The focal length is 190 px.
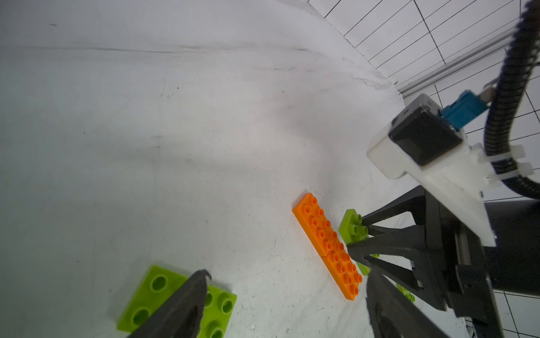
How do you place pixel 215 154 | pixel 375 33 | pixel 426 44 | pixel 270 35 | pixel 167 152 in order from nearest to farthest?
1. pixel 167 152
2. pixel 215 154
3. pixel 270 35
4. pixel 375 33
5. pixel 426 44

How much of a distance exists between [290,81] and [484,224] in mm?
242

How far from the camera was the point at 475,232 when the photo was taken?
0.407ft

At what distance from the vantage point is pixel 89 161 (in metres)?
0.115

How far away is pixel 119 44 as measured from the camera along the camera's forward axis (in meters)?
0.141

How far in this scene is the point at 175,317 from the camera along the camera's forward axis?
69mm

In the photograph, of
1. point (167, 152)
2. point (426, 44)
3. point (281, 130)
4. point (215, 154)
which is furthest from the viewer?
point (426, 44)

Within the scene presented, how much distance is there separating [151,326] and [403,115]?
0.534 ft

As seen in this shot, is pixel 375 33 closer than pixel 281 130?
No

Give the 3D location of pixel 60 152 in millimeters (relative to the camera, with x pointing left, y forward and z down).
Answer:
(123, 108, -9)

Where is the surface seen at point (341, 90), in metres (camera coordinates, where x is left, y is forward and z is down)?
(-0.130, 0.377, -0.146)

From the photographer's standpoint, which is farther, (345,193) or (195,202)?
(345,193)

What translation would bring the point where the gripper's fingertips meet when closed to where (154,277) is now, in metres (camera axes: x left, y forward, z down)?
(0.072, 0.017, 0.010)

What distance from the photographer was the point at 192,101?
168mm

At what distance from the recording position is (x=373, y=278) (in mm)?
86

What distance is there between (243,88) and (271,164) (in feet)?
0.279

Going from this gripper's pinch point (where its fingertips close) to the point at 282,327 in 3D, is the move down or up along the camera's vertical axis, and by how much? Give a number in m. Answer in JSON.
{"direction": "down", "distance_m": 0.081}

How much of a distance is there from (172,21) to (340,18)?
16.76 inches

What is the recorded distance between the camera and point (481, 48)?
0.547m

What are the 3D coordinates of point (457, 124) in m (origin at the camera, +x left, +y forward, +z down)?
(-0.106, 0.111, -0.024)

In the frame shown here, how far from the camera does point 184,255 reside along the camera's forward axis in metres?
0.134

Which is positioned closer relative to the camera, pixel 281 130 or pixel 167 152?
pixel 167 152

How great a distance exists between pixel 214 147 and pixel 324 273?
6.98 inches

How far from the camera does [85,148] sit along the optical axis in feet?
0.378

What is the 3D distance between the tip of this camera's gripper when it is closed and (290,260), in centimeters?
10.5

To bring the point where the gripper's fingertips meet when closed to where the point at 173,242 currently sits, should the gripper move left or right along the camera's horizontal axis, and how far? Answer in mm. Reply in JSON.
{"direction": "left", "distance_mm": 72}

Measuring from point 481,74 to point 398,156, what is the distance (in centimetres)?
74.5
